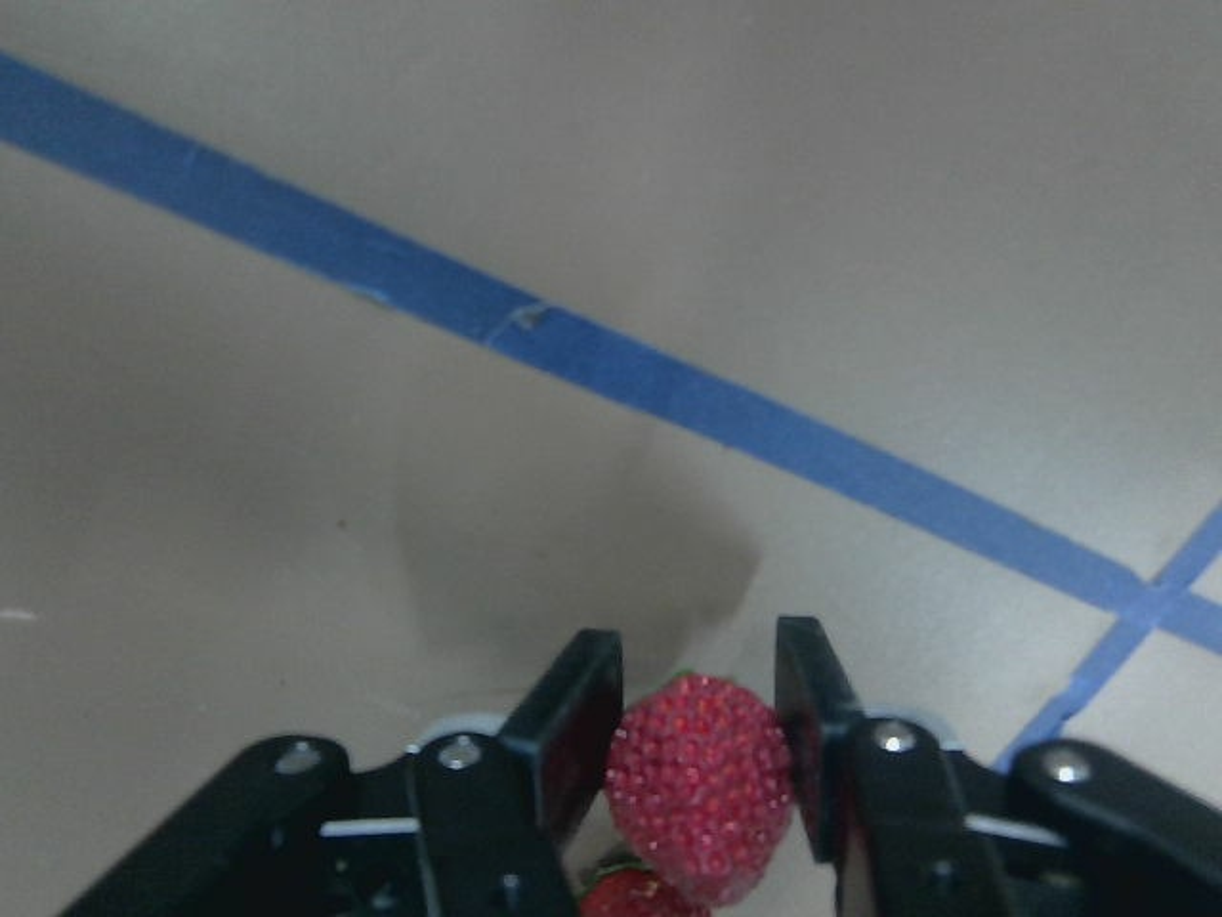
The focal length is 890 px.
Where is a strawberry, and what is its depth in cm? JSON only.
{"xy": [699, 776], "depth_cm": 12.9}
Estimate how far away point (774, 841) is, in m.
0.131
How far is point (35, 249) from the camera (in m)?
0.105
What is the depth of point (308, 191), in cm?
10.6
